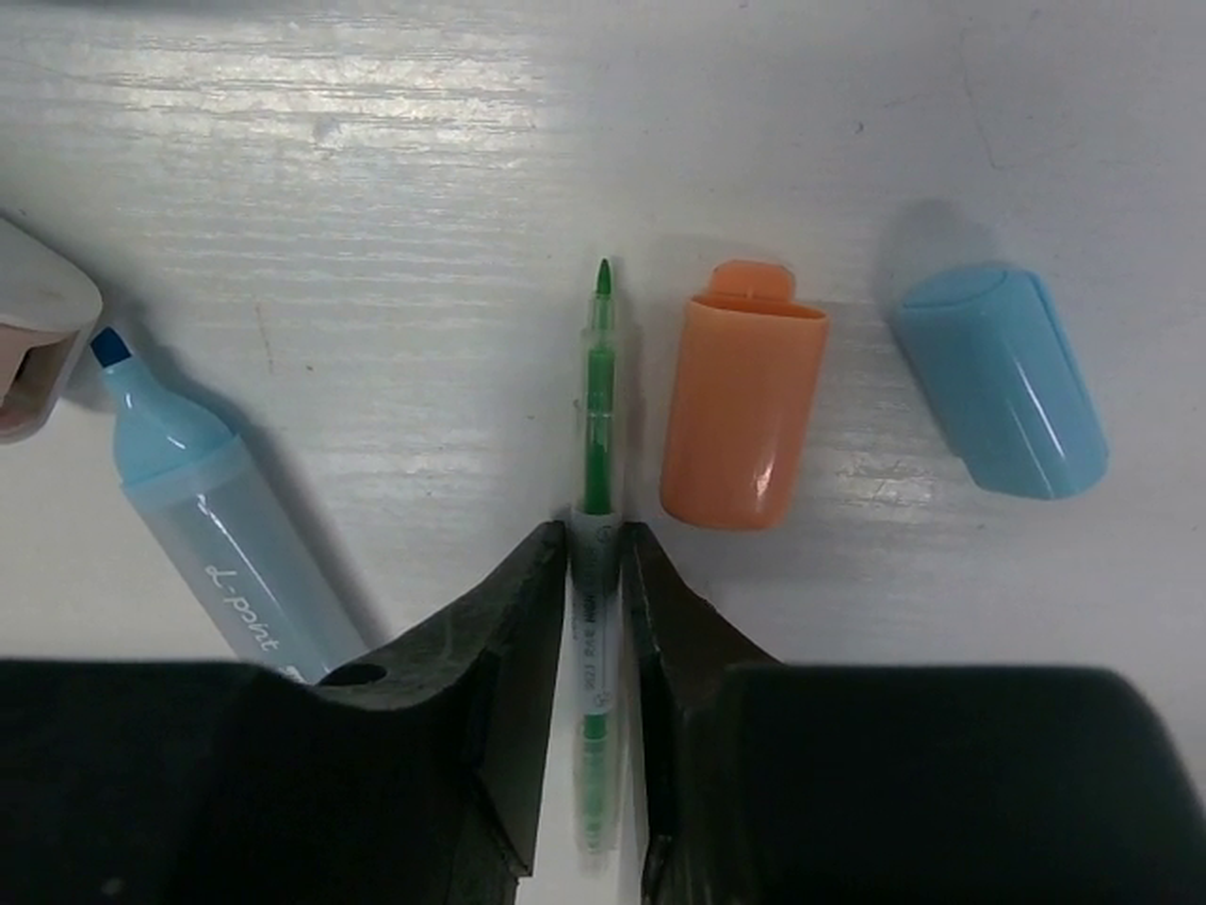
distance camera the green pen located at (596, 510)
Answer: Its depth is about 14.0 centimetres.
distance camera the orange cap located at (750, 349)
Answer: Its depth is about 11.7 centimetres.
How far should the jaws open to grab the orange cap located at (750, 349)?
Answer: About 2.3 centimetres across.
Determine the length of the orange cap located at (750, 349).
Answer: Around 4.6 centimetres long.
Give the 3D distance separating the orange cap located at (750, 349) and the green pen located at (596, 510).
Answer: My estimate is 4.4 centimetres.
